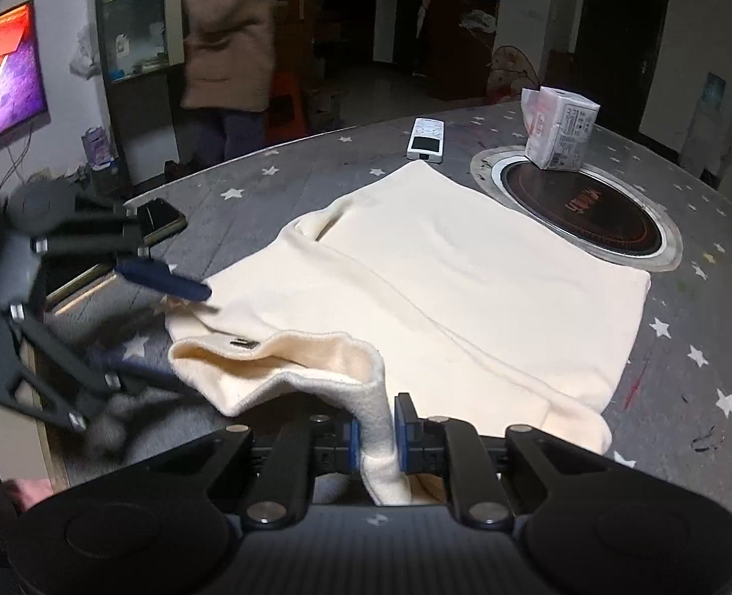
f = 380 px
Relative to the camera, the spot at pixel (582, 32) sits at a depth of 311.6 centimeters.
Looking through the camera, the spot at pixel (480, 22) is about 306.7 centimeters away.
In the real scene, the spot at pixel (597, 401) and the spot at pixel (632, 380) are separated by 5.3 centimeters, point to point.
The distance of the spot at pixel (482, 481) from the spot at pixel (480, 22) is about 436.0 centimeters.
